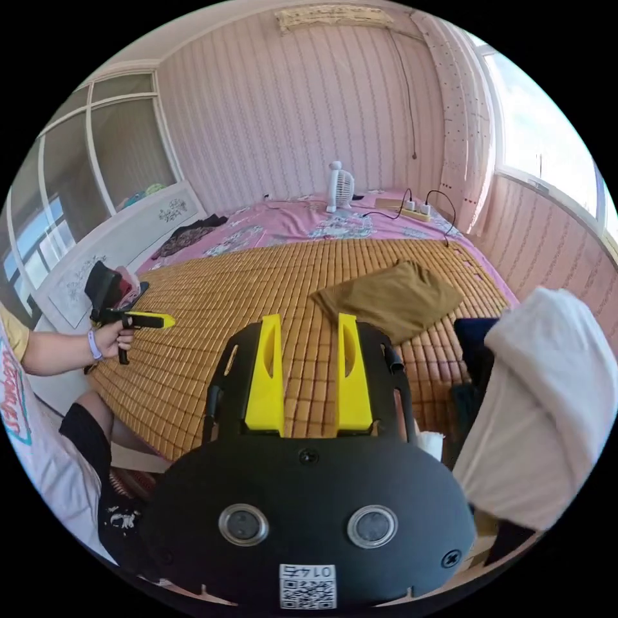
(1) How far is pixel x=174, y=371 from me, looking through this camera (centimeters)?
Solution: I'd estimate 42.2 centimeters.
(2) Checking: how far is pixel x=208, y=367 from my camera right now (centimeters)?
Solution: I'd estimate 41.9 centimeters.
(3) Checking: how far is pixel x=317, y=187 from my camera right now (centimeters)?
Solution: Maybe 161.8 centimeters.
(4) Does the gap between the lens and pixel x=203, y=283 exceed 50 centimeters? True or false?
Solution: True.
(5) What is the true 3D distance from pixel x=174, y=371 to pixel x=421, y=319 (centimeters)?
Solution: It's about 69.2 centimeters.
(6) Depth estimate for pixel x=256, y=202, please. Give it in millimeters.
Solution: It's roughly 1785 millimeters from the lens.
